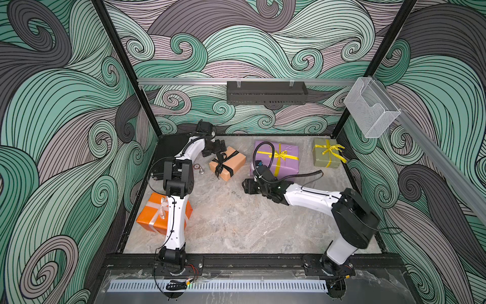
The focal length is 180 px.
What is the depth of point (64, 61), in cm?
59.8
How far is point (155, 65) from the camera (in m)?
0.93
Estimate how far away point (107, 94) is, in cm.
79.0
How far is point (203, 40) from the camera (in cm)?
83.7
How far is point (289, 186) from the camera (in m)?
0.64
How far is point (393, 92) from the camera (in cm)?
80.7
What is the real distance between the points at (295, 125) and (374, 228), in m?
0.85
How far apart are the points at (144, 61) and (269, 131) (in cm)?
82.3
